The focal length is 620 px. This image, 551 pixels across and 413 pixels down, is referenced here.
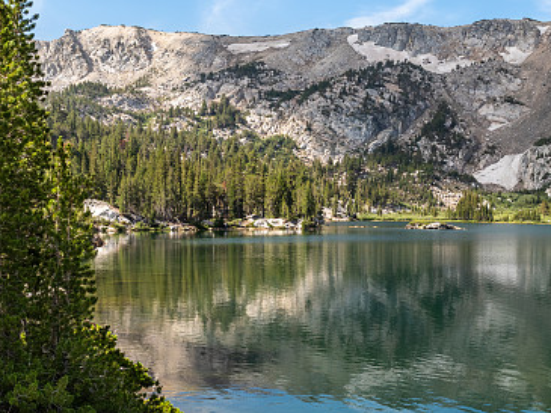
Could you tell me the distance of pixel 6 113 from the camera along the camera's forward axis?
939 inches

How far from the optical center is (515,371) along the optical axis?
40.8 metres

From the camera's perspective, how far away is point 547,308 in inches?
2489

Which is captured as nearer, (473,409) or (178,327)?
(473,409)

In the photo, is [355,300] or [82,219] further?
[355,300]

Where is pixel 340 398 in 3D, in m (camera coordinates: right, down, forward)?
(3.73, 10.95, 35.84)

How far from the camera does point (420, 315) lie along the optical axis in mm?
59319

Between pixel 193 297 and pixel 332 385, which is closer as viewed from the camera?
pixel 332 385

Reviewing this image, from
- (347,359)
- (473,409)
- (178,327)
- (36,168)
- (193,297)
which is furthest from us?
(193,297)

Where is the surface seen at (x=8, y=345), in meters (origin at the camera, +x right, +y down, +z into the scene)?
(-9.04, 4.71, 21.44)

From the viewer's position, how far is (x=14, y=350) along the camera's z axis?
21406mm

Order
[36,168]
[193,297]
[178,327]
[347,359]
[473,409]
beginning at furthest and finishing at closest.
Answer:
[193,297]
[178,327]
[347,359]
[473,409]
[36,168]

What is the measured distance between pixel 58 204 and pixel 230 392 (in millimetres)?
18022

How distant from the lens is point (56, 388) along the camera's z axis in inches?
763

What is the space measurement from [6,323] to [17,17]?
14.9 meters

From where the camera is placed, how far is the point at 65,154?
24583 millimetres

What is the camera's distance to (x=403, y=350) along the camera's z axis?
4688 centimetres

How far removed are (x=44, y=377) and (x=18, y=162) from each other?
788 centimetres

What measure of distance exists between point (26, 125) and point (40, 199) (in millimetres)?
3131

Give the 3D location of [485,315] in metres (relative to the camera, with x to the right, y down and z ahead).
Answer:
(20.04, 10.39, 59.25)

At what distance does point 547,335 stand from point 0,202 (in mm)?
44549

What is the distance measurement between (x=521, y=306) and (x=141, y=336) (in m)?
38.9

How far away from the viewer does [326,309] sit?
62.2 metres
